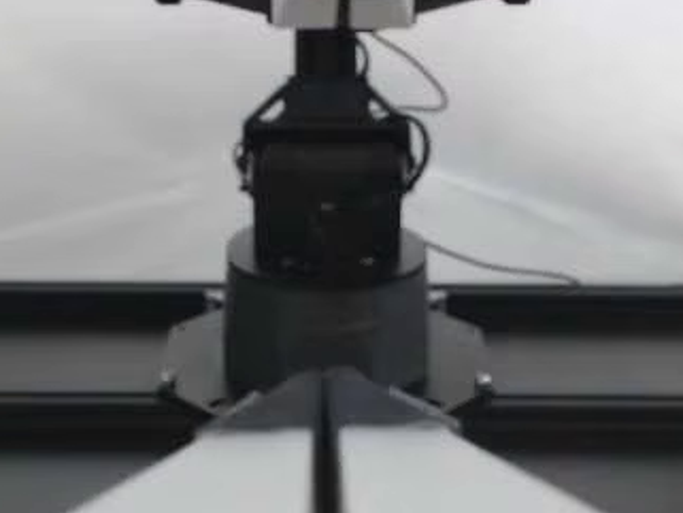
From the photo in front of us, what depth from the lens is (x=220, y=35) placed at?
0.964 meters

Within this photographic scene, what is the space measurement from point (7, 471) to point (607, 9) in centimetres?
50.9

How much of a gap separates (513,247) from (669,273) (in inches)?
4.64

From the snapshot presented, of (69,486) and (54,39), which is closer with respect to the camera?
(69,486)

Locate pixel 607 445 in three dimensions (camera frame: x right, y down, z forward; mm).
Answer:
(153, 109, 778)

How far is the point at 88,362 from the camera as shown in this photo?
2.904 ft

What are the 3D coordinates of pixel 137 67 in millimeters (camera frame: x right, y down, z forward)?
(-144, -134, 971)

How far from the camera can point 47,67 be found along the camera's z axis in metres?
0.967

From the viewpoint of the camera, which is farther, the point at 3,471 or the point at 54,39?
the point at 54,39

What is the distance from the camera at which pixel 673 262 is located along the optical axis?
3.319 feet

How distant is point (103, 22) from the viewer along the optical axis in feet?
3.137

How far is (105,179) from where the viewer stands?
1002mm

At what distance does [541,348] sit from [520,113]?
179 millimetres

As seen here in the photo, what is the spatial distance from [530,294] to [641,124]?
5.90 inches

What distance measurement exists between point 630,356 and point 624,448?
12.6cm

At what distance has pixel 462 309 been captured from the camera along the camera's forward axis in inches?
37.13

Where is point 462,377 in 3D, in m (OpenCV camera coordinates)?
(0.073, 0.073, 0.815)

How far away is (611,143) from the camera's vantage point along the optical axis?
3.230ft

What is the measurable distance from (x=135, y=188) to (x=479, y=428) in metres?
0.347

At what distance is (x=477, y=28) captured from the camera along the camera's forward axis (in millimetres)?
952

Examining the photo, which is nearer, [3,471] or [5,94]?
[3,471]
